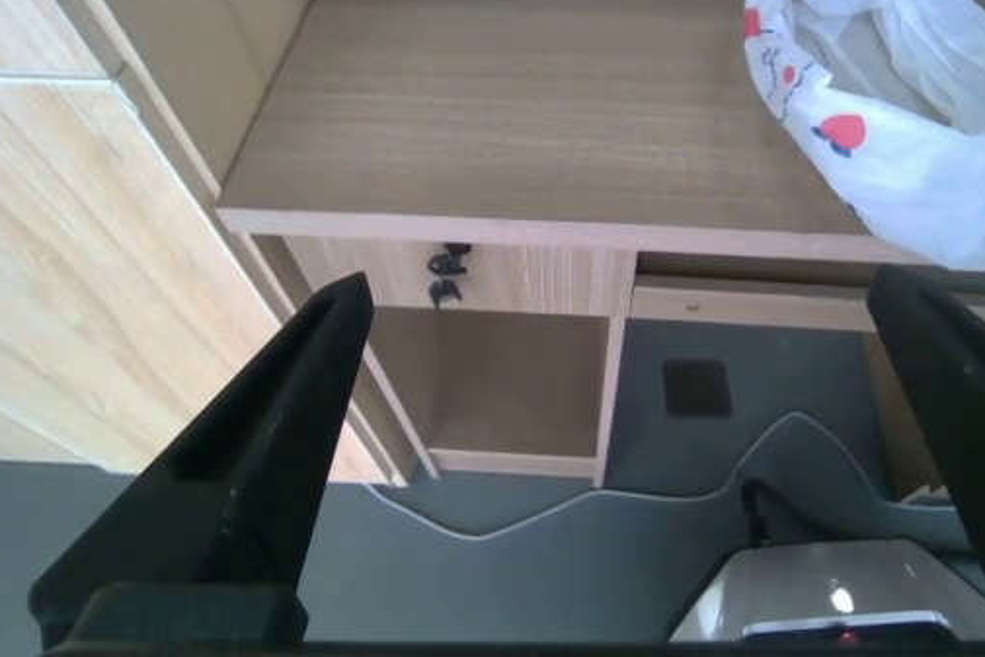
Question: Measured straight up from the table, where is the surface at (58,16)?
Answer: ~0.147 m

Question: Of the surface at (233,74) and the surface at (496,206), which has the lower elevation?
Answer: the surface at (496,206)

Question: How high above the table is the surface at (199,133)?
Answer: ~0.041 m

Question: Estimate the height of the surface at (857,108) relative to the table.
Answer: ~0.102 m

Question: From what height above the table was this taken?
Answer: ~0.352 m

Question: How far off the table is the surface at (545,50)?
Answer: ~0.000 m

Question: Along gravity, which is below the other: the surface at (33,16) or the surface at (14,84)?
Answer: the surface at (14,84)

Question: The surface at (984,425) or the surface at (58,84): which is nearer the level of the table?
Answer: the surface at (58,84)

